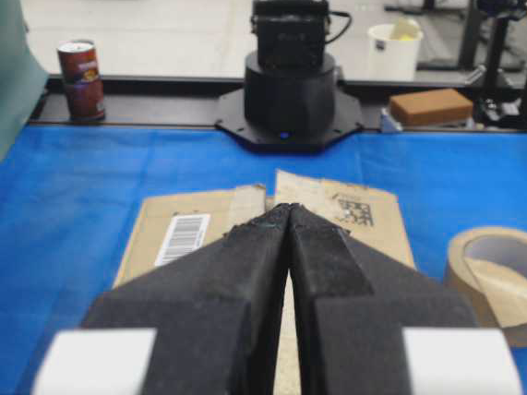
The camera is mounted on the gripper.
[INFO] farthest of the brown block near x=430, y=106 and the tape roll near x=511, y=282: the brown block
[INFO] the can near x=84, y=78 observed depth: 83 centimetres
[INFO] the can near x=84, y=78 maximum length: 11 centimetres
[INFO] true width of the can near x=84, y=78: 5 centimetres
